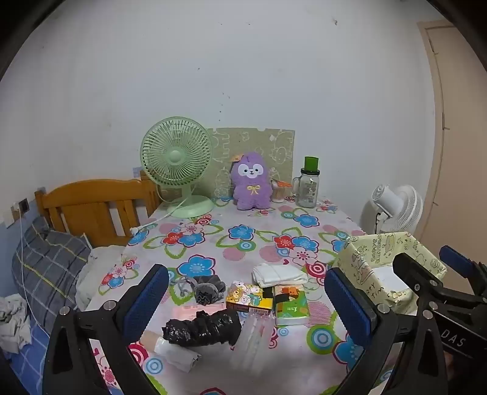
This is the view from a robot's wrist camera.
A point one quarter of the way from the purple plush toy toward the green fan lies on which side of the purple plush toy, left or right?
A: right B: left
B

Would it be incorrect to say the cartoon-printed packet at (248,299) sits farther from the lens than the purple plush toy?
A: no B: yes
B

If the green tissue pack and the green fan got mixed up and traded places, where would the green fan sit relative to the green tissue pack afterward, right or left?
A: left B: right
B

